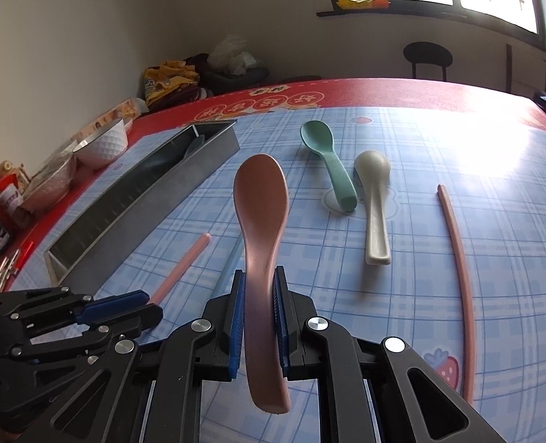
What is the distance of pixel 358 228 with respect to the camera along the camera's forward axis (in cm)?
18.0

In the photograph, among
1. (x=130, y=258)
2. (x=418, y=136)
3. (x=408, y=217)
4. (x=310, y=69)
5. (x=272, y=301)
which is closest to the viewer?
(x=272, y=301)

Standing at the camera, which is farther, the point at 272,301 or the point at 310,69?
the point at 310,69

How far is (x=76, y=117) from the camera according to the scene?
64.4 cm

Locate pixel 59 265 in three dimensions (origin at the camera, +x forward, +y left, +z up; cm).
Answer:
(20.0, 24.1, -5.1)

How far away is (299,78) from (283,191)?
1183 millimetres

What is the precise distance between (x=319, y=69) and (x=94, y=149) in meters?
1.087

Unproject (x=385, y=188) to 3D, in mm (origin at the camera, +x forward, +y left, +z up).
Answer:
(192, -94, 28)

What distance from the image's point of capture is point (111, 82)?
75.3 centimetres

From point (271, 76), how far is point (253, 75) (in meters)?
0.216

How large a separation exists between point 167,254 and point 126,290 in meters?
0.052

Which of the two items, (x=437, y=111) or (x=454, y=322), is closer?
(x=454, y=322)

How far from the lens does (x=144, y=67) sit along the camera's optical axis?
88.6cm

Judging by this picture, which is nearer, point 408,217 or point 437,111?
point 408,217

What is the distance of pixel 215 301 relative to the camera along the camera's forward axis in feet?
0.309

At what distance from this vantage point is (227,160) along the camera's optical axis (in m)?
0.305

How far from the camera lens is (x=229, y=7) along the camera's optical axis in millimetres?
910

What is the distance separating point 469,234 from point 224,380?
0.189 m

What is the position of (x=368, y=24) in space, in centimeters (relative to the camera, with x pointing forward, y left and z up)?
(82.0, -46.6, 91.3)

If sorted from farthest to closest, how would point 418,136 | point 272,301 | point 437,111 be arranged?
point 437,111, point 418,136, point 272,301

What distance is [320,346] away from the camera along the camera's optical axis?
7.2cm

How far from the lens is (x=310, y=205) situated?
210 mm

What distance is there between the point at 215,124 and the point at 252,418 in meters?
0.328
